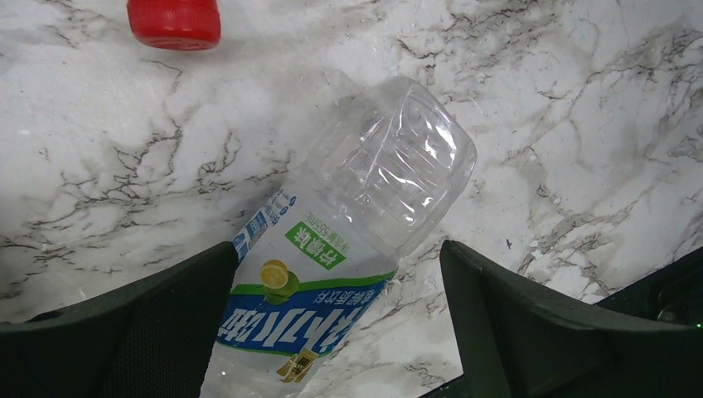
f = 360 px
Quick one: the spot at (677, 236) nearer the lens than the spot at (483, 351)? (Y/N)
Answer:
N.
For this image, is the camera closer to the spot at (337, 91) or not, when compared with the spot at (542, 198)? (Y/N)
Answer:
Y.
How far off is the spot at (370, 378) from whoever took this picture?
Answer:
About 24.8 cm.
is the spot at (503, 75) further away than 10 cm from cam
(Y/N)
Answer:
Y.
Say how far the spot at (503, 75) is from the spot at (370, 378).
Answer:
About 22.4 cm.
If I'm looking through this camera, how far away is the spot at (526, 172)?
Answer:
About 26.1 cm.
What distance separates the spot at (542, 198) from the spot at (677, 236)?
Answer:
About 19.2 cm.
